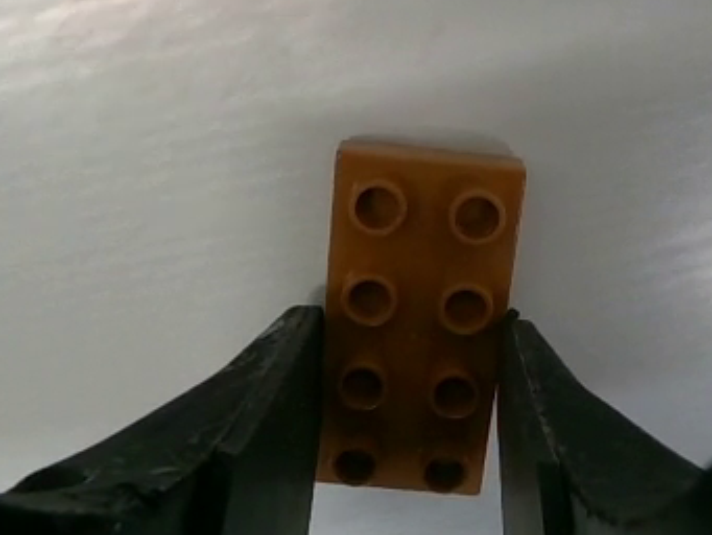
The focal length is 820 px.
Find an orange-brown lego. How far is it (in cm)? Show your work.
Pixel: (426, 218)
Opposite edges: (395, 487), (433, 148)
Size in pixels = √((433 − 395)² + (487 − 148)²) = 341 px
True size ≈ 6.1 cm
Depth = focal length × true size ÷ size in pixels = 820 × 6.1 ÷ 341 = 14.7 cm
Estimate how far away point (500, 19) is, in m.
0.14
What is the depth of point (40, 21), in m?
0.14
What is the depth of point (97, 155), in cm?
14.2
